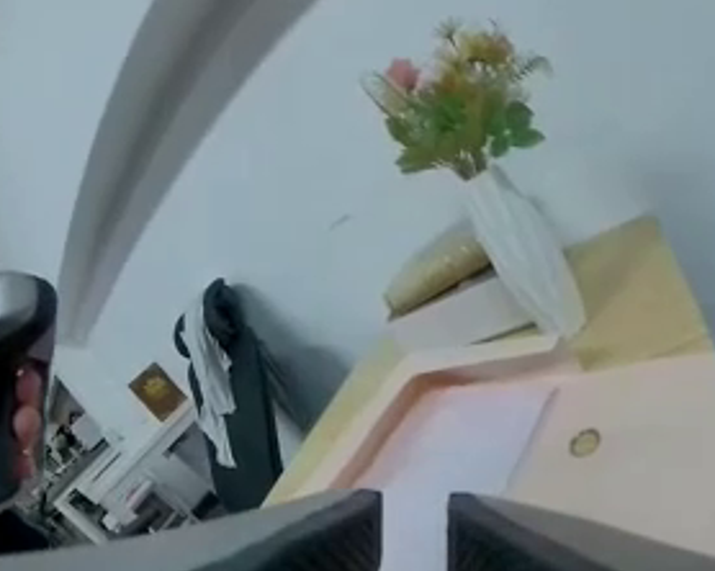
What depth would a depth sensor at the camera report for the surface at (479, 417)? 39.0 centimeters
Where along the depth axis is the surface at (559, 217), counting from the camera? 59.6 centimeters
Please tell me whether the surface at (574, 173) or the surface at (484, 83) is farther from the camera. the surface at (574, 173)
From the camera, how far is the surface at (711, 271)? 48.9 centimeters
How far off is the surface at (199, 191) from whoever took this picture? 102.0 centimeters
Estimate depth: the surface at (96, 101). 79.0 centimeters
